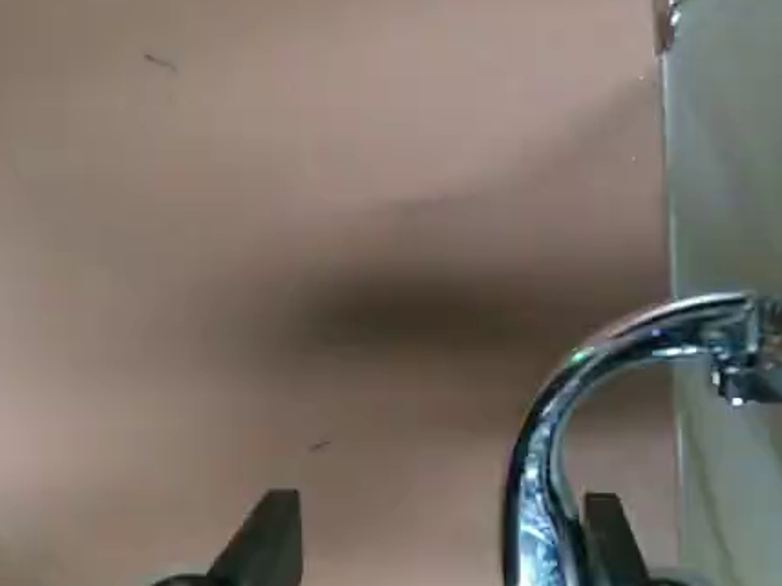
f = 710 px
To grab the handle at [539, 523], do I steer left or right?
Right.
